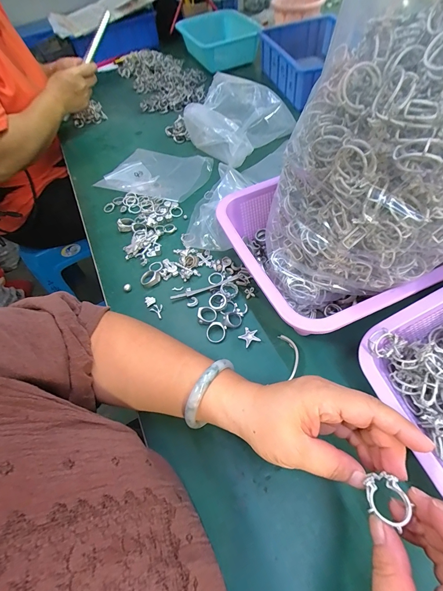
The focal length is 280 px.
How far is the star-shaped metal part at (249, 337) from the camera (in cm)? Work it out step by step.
Edge pixels: (239, 339), (257, 330)
Actual size ≈ 2.5 cm
Apparent size = √((257 - 239)² + (339 - 330)²) = 20 px
Depth = focal length × actual size / apparent size = 280 × 2.5 / 20 = 35.0 cm
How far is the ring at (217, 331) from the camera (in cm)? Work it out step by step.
Edge pixels: (216, 321), (216, 344)
Actual size ≈ 2.8 cm
Apparent size = 344 - 321 = 23 px
Depth = focal length × actual size / apparent size = 280 × 2.8 / 23 = 34.1 cm
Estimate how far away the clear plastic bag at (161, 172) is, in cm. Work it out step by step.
Edge pixels: (94, 185), (212, 160)
Actual size ≈ 23.5 cm
Apparent size = √((212 - 94)² + (185 - 160)²) = 121 px
Depth = focal length × actual size / apparent size = 280 × 23.5 / 121 = 54.4 cm
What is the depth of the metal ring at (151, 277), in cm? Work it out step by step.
Edge pixels: (140, 278), (160, 278)
Actual size ≈ 2.9 cm
Apparent size = 160 - 140 = 20 px
Depth = focal length × actual size / apparent size = 280 × 2.9 / 20 = 40.6 cm
